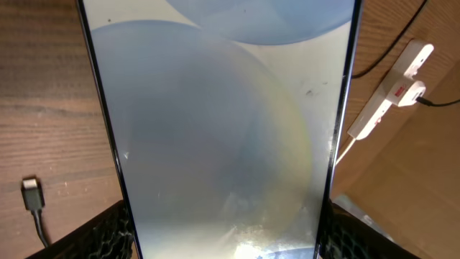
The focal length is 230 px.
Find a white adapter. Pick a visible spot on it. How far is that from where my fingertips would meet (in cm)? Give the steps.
Where the fingertips would meet: pixel (228, 212), depth ≈ 9.5 cm
White adapter: pixel (398, 91), depth ≈ 40.4 cm
Forward = object depth - fingertip depth = 40.4 - 9.5 = 30.9 cm
Right of the fingertips ≈ 29.4 cm
Down from the fingertips ≈ -10.2 cm
Total distance = √(forward² + right² + down²) = √(30.9² + 29.4² + (-10.2)²) = 43.9 cm
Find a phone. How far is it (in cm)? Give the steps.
Location: (223, 72)
Opposite edges: (107, 129), (340, 129)
Apparent span = 340 - 107 = 233 px
True span ≈ 7.3 cm
Depth = focal length · true span / apparent span = 230 · 7.3 / 233 = 7.2 cm
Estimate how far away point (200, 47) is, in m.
0.064
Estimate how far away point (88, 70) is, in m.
0.153
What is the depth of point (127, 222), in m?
0.084
